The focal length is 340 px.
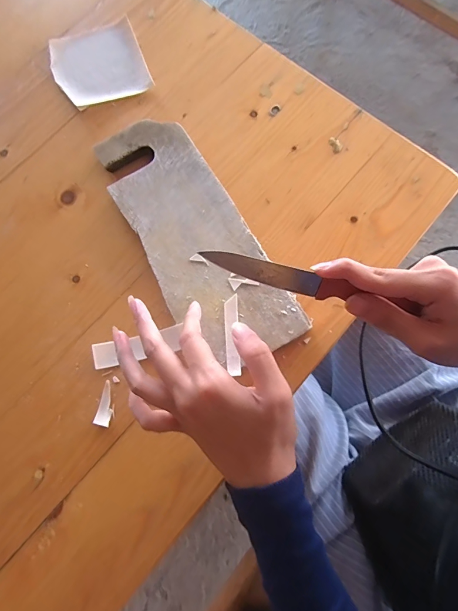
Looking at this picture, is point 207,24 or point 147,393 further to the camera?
point 207,24

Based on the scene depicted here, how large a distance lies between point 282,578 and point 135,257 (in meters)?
0.284

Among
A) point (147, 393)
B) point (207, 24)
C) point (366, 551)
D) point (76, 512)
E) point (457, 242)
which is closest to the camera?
point (147, 393)

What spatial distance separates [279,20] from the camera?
127.8 cm

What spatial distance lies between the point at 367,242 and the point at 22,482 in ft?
1.225

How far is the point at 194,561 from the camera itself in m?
0.920

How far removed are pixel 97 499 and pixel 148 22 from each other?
49.6cm

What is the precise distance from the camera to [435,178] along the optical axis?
350 millimetres

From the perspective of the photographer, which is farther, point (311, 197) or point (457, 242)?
point (457, 242)

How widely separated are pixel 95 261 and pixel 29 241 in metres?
0.069

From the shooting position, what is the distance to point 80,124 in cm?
36.3

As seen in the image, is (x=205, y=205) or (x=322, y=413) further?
(x=322, y=413)

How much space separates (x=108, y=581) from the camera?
27.1 centimetres

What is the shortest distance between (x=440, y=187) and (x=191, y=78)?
11.30 inches

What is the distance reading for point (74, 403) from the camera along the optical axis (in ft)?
0.995

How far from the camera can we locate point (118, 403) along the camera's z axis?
0.997ft

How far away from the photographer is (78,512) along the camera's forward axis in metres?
0.282

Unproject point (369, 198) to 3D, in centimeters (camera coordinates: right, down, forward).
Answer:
(14.1, -10.7, 34.5)

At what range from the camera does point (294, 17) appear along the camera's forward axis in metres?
1.272

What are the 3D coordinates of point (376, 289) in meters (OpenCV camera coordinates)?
(0.099, -0.011, 0.231)

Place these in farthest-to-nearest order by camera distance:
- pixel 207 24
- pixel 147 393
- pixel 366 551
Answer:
pixel 207 24
pixel 366 551
pixel 147 393

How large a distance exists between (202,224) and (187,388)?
6.40 inches

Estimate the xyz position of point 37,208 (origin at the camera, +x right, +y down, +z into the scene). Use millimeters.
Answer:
(-192, -97, 346)
